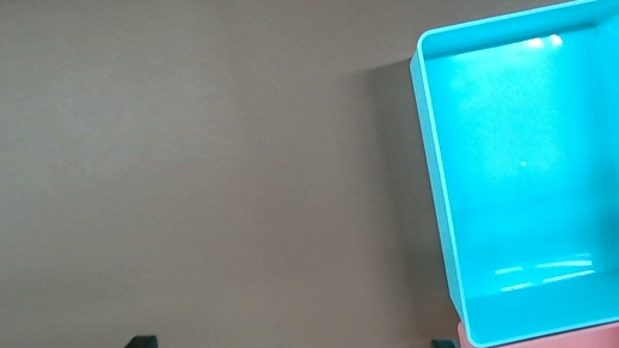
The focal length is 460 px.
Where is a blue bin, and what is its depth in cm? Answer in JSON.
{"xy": [550, 116], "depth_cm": 54.5}
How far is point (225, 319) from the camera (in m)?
0.569
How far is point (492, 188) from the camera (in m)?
0.554
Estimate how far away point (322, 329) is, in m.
0.571
